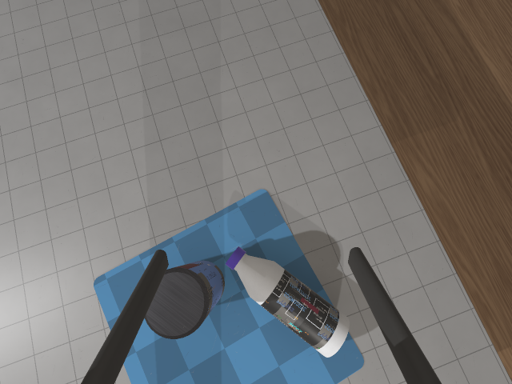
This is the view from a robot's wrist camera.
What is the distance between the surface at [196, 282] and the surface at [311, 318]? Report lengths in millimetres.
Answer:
150
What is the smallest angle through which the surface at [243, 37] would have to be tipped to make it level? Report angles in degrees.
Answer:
0
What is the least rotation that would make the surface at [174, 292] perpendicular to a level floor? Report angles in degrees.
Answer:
90
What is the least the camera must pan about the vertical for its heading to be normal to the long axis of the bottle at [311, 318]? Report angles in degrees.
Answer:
37
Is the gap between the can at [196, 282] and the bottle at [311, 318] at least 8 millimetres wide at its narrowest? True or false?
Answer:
true
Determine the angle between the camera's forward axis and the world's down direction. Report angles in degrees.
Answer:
12
